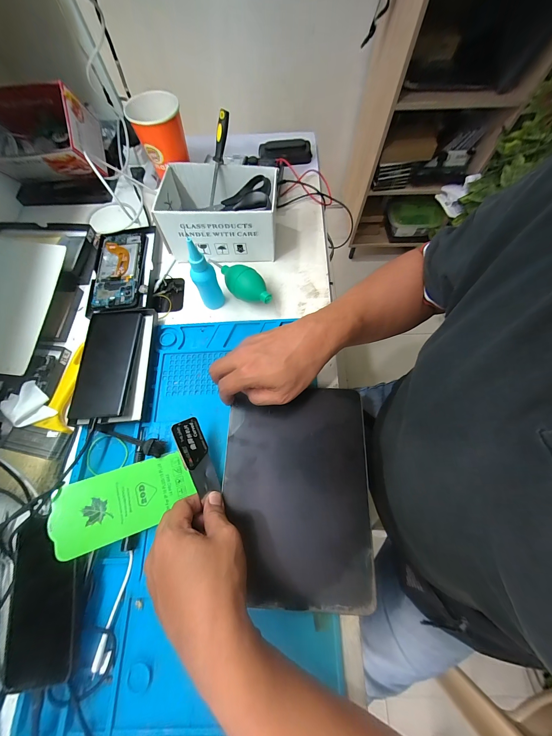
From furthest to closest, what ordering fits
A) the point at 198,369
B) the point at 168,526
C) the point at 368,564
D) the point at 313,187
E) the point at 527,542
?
the point at 313,187 → the point at 198,369 → the point at 368,564 → the point at 168,526 → the point at 527,542

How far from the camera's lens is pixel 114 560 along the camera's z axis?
0.995ft

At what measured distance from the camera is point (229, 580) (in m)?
0.224

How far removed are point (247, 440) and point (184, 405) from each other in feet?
0.342

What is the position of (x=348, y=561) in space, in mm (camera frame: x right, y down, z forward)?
(81, 214, 293)

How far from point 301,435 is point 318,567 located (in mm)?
144

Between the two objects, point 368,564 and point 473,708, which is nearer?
point 368,564

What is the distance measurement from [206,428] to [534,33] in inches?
48.29

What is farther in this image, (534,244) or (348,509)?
(348,509)

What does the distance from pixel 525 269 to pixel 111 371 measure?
454 mm

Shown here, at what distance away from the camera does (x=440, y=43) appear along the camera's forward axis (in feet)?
2.302

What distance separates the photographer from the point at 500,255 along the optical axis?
21.7 cm

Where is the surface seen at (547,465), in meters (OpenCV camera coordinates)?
(0.176, 0.063, 0.172)

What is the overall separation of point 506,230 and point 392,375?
972mm

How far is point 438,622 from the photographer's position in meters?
0.396

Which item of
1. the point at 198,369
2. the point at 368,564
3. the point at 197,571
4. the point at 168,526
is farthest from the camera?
the point at 198,369

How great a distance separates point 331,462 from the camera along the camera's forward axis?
33.2 cm

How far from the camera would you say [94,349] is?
0.389m

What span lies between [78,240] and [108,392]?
0.315 metres

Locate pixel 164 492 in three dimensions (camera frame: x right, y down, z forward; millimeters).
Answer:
(-135, 151, 321)

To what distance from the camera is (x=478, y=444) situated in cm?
22.2

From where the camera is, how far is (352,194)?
1.142m
